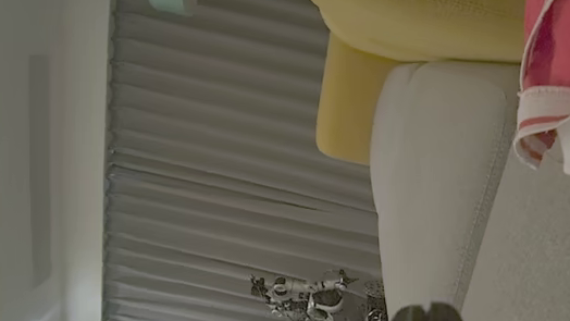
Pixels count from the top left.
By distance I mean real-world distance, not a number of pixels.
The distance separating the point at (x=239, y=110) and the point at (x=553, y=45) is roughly 3.82 meters.
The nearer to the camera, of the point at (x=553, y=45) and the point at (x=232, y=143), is the point at (x=553, y=45).
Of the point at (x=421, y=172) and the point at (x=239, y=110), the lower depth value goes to the point at (x=421, y=172).
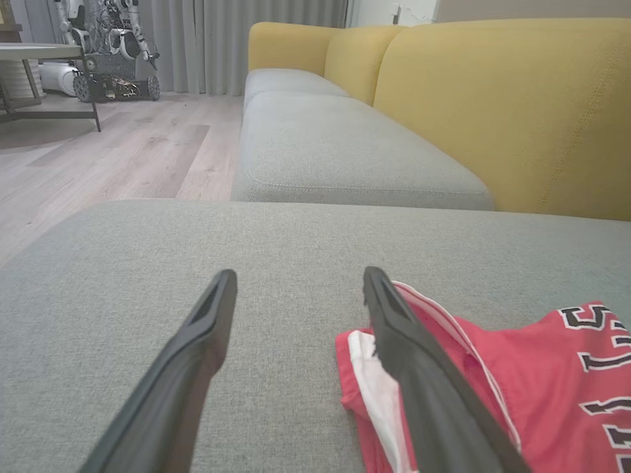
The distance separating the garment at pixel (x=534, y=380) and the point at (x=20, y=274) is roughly 0.43 meters.
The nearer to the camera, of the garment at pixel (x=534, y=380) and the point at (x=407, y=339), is the point at (x=407, y=339).
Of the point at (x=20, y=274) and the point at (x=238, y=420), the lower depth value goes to the point at (x=238, y=420).
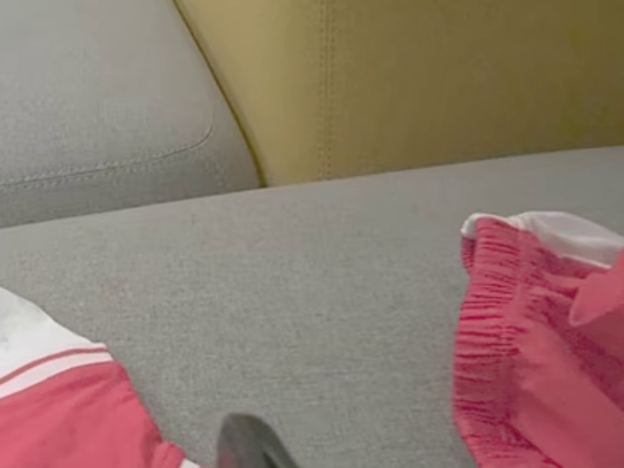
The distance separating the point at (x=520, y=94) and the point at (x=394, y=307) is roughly 0.32 meters.
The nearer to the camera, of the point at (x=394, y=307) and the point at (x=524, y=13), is the point at (x=394, y=307).
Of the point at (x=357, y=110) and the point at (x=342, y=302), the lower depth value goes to the point at (x=342, y=302).
